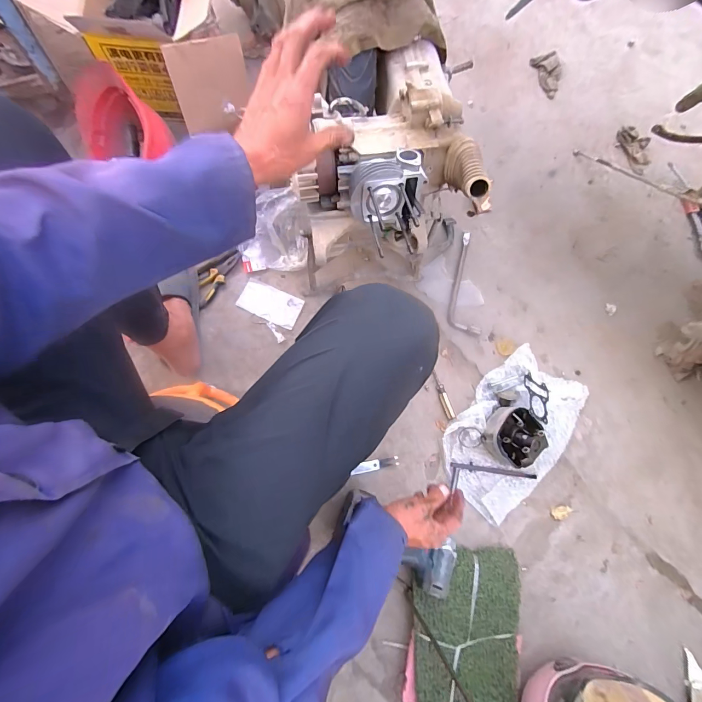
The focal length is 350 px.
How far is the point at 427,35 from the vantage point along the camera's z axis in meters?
0.655

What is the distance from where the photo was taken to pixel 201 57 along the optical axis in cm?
67.4

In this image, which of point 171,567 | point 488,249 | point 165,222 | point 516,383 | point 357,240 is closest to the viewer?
point 171,567

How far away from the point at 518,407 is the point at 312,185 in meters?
0.627

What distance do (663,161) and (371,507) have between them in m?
1.177

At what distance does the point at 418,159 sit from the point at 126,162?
397 mm

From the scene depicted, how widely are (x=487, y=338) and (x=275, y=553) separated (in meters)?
0.679

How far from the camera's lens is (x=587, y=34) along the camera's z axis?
3.321 feet

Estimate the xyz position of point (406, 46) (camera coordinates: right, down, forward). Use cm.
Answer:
(9.9, -54.8, 63.6)

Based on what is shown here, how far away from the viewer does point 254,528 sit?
34.7 centimetres

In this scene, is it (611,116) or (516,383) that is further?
(611,116)

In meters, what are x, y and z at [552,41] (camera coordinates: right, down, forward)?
(0.579, -0.891, 1.018)

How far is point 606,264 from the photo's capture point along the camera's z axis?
2.984 ft

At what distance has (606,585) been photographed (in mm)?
740

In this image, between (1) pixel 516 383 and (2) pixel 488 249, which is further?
(2) pixel 488 249

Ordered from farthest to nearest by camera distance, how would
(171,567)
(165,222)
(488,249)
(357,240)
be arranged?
1. (488,249)
2. (357,240)
3. (165,222)
4. (171,567)

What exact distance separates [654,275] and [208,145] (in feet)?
3.518

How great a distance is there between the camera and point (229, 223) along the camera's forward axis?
406 mm

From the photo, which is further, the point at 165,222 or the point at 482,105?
the point at 482,105

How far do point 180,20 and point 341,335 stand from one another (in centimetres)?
90.1

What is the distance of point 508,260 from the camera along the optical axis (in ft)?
2.942

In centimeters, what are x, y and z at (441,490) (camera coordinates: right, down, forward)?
(13.6, 21.1, 53.4)

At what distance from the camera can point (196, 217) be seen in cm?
37.6
